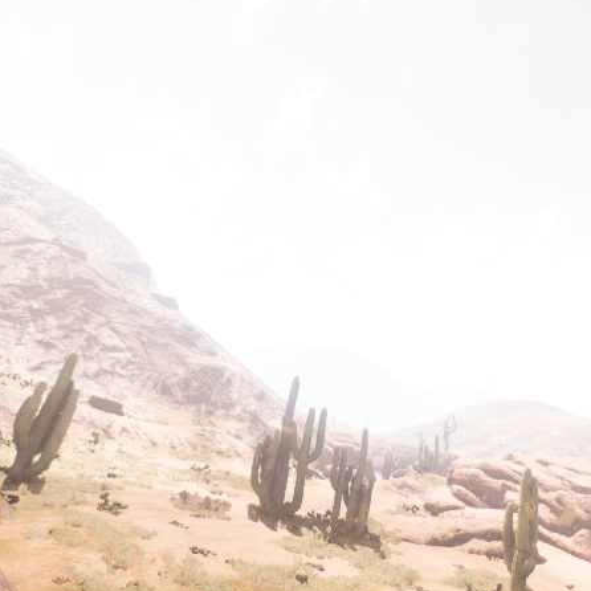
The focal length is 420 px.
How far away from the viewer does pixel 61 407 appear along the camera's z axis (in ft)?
50.0

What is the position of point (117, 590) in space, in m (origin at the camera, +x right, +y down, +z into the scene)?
(-3.08, 5.14, 7.64)

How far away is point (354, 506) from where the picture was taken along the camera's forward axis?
1593 cm

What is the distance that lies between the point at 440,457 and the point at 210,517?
2116 inches

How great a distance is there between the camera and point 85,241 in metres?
74.4

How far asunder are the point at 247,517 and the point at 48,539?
8.76m

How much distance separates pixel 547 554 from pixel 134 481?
18384 mm

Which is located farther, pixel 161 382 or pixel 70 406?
pixel 161 382

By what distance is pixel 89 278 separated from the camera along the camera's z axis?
5491 cm

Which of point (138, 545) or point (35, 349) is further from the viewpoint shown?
point (35, 349)

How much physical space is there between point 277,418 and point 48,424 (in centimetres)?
4118

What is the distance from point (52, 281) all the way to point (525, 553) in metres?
53.7

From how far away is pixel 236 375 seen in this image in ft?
180

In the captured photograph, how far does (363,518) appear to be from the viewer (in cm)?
1562

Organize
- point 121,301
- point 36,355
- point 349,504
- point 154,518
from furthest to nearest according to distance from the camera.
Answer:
point 121,301 → point 36,355 → point 349,504 → point 154,518

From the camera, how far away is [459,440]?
250 feet

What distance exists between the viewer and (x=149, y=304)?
61863 millimetres

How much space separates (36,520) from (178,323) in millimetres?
51513

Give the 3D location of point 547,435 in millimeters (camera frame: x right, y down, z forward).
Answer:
(43727, 24185, 71351)

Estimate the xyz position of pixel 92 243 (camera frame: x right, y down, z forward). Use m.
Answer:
(-35.75, -9.24, 76.93)

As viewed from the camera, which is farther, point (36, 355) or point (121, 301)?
point (121, 301)

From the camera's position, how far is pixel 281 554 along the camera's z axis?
11863mm

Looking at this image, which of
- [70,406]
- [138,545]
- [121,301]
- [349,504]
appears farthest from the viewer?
[121,301]
